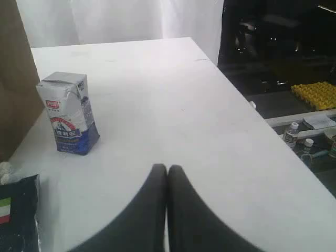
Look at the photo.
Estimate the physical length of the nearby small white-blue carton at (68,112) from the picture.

Maybe 0.110 meters.

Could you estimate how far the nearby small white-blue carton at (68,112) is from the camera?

It's 0.315 meters away.

